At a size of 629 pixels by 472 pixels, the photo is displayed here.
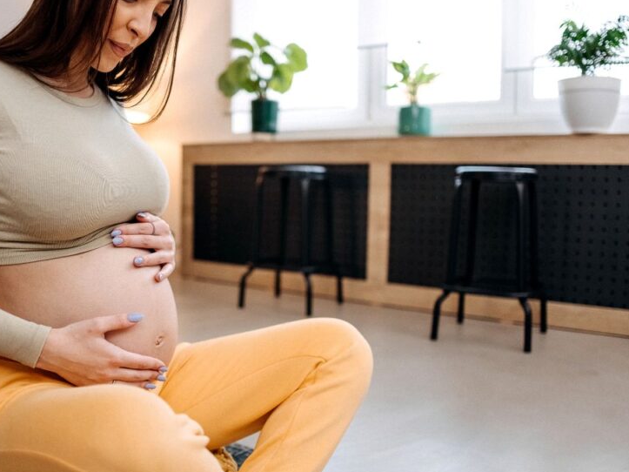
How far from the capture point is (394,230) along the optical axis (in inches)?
144

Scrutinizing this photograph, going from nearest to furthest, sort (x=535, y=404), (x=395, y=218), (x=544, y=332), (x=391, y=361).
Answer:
(x=535, y=404)
(x=391, y=361)
(x=544, y=332)
(x=395, y=218)

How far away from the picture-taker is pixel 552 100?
3.60 metres

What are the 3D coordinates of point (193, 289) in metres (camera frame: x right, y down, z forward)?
(-0.75, 0.33, 4.03)

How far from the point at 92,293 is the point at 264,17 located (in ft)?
13.0

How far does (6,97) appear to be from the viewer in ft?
2.95

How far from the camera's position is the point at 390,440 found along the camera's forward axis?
1.77 m

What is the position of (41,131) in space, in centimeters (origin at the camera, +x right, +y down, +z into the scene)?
(-39, -15, 92)

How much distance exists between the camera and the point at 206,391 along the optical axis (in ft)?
3.66

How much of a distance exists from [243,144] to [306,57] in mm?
674

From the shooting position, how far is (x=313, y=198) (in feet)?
12.9

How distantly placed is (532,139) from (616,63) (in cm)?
48

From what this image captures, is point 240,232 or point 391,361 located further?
point 240,232

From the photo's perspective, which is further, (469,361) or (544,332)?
(544,332)

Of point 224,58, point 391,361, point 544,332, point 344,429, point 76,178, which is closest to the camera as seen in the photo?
point 76,178

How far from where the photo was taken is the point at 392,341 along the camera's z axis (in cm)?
285

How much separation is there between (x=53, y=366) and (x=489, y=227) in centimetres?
278

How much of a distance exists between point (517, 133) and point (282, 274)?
1.55m

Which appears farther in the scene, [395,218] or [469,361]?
[395,218]

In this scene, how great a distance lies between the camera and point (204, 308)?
3421mm

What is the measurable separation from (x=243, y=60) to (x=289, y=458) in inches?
136

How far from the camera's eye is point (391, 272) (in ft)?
12.0

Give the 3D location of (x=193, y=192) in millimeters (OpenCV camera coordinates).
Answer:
(-828, -301, 4472)
